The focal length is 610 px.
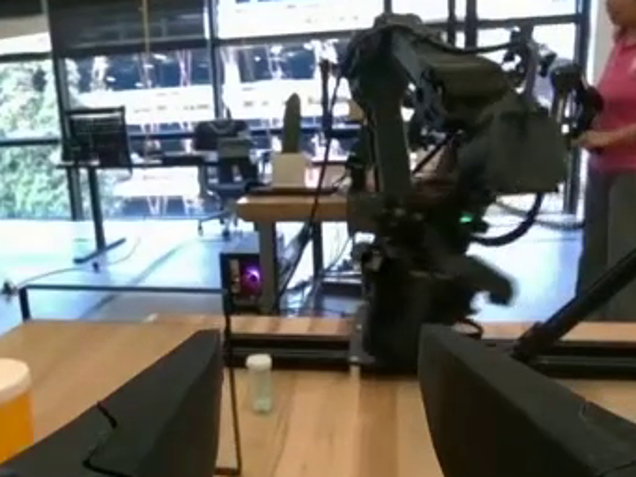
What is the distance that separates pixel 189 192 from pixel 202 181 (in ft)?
0.58

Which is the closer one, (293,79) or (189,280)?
(189,280)

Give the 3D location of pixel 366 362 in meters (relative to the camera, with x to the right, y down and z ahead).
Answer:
(0.058, 0.154, 0.755)

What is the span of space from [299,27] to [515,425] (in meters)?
4.20

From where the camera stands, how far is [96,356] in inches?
18.14

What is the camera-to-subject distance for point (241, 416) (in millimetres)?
659

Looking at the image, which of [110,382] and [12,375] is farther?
[110,382]

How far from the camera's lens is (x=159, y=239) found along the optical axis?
4194 millimetres

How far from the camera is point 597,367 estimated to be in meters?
0.74

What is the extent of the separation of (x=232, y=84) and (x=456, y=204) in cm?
372.3

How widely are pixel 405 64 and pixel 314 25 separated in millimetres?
3604

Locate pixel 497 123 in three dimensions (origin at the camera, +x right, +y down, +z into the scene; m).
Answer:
(0.133, -0.086, 0.469)

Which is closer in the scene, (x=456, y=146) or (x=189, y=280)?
(x=456, y=146)

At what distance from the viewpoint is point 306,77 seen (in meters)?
4.00

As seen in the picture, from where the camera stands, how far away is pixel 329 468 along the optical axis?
22.13 inches

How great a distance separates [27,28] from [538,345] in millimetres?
4396

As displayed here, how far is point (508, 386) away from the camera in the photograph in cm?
8.1

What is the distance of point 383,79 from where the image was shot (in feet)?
2.32

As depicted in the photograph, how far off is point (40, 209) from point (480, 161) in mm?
4412

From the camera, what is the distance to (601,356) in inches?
29.94

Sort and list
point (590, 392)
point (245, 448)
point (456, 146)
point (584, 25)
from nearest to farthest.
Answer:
point (456, 146)
point (245, 448)
point (590, 392)
point (584, 25)

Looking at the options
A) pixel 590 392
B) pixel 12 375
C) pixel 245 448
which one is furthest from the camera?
pixel 590 392

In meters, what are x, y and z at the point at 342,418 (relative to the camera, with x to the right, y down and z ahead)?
(0.024, 0.195, 0.655)
